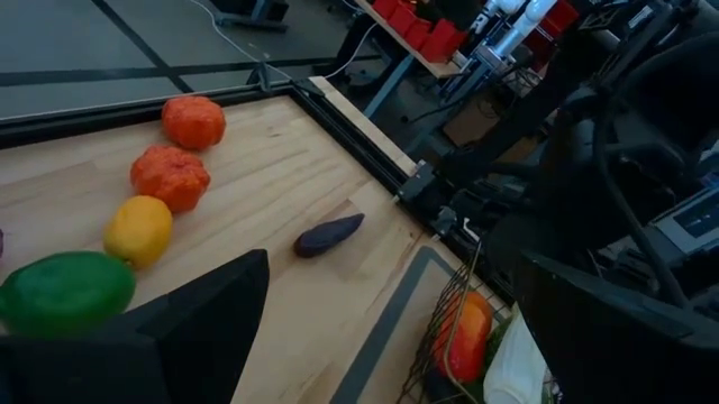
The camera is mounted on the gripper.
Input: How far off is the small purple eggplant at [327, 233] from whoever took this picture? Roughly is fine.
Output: Depth: 51 centimeters.
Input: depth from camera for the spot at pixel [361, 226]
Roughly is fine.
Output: That's 61 centimeters.
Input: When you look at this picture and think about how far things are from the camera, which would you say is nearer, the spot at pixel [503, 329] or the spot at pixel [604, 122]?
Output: The spot at pixel [604, 122], I think.
